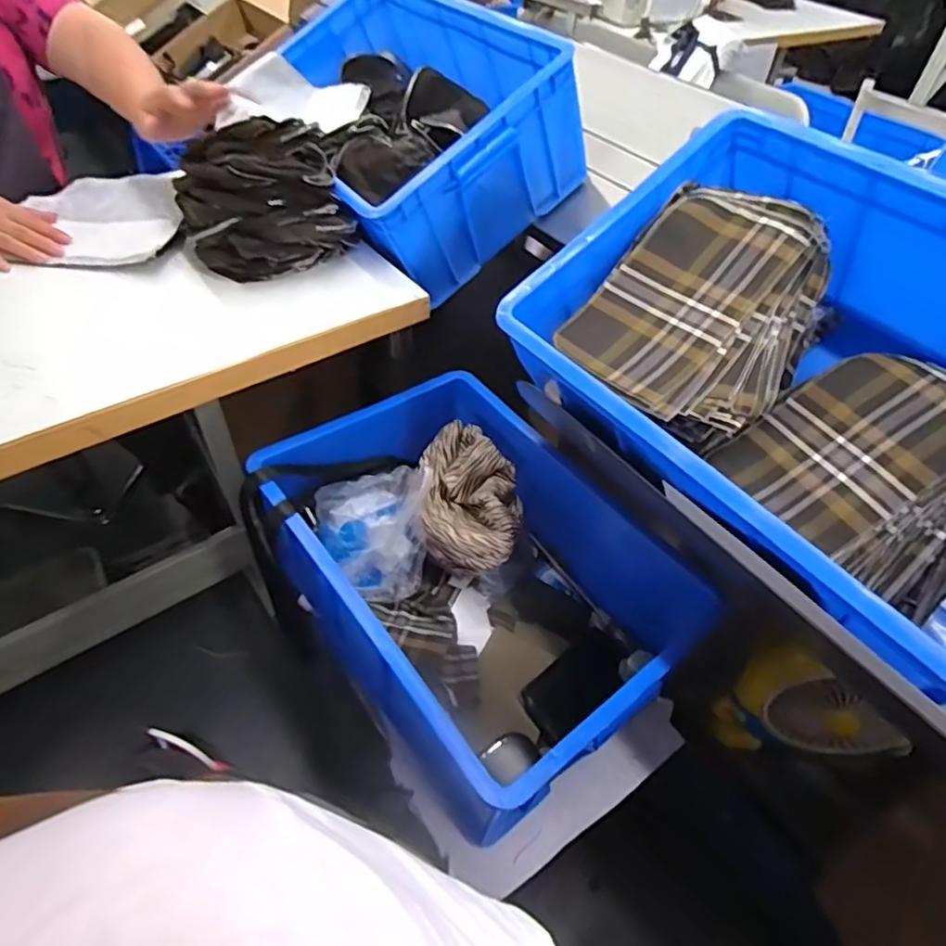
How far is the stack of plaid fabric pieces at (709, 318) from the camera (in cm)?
65.8
